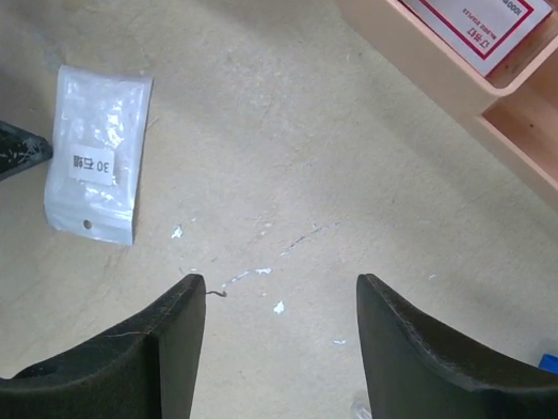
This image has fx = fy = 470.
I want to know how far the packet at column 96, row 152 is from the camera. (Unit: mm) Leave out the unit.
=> 268
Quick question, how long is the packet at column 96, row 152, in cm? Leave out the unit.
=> 9.4
